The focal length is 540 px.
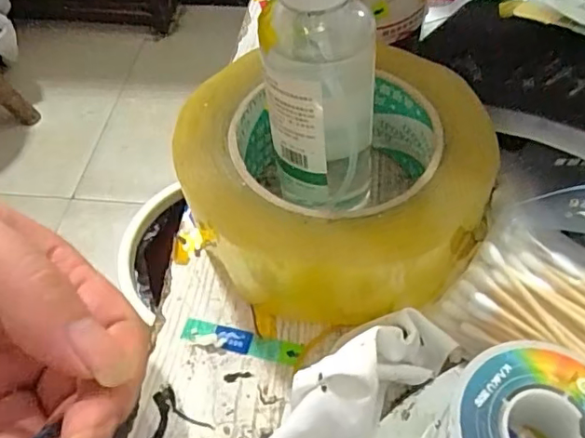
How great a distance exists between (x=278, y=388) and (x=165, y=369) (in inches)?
1.67

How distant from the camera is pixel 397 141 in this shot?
0.251 meters

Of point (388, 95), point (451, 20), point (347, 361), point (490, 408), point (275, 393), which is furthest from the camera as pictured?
point (451, 20)

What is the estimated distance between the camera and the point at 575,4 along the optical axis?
221 mm

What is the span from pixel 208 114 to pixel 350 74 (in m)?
0.064

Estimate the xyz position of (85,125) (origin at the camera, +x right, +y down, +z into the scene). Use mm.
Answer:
(-484, -223, 1315)

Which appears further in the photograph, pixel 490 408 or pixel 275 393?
pixel 275 393

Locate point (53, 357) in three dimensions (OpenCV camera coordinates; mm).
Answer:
(-63, 37, 154)

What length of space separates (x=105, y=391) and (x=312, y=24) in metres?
0.126

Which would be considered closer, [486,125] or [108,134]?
[486,125]

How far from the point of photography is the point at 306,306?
0.216 meters

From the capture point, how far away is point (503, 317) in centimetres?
18.6

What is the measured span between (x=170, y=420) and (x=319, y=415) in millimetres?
54

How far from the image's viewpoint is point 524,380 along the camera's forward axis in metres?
0.163

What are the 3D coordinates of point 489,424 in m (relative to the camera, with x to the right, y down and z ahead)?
(0.057, 0.059, 0.157)

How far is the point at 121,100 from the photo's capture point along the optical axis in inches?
52.35

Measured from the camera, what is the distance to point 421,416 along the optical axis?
0.195 metres

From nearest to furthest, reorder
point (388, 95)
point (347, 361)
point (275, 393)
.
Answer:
1. point (347, 361)
2. point (275, 393)
3. point (388, 95)

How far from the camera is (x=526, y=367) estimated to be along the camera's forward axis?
6.50 inches

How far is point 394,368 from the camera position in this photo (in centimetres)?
19.2

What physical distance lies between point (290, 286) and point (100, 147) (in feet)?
3.984

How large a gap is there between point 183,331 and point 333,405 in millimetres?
68

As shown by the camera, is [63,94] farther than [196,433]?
Yes
